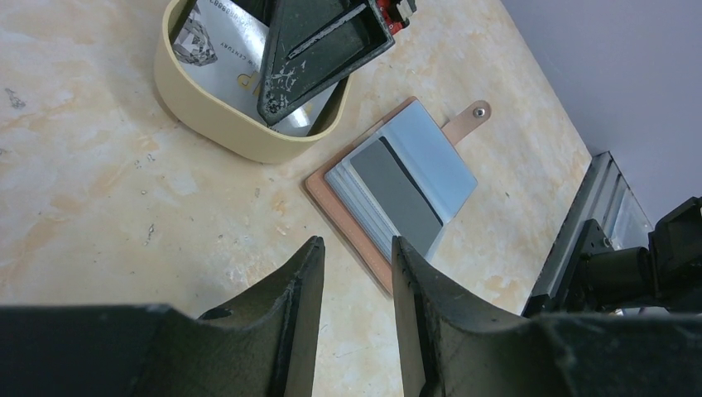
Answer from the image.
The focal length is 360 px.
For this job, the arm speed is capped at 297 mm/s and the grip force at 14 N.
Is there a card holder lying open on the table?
Yes, there is.
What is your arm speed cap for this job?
297 mm/s
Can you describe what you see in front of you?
A pale, mottled tabletop holds an open card holder with a tan cover, a snap strap and clear sleeves. Near the top is a cream container with rounded ends, holding printed sheets and a black object with a red part. Two dark gripper fingers reach in from the bottom, and some dark equipment is at the right.
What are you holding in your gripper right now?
Nothing; the gripper's jaws are open and empty.
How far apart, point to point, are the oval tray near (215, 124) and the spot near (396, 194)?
About 12.9 centimeters.
